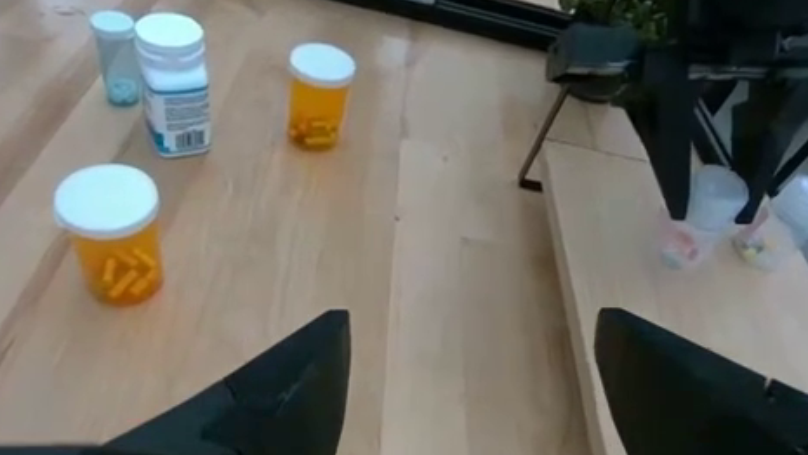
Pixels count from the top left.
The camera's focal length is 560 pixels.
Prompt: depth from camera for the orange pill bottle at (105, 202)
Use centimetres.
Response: 26.6 cm

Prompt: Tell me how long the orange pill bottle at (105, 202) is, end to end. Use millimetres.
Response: 74 mm

